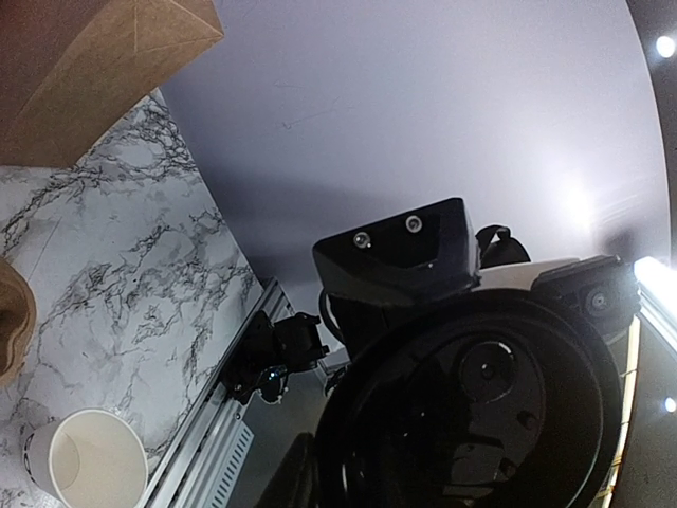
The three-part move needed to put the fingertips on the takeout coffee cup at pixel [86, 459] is twenty-five centimetres left, eighteen centimetres down and eight centimetres forward.
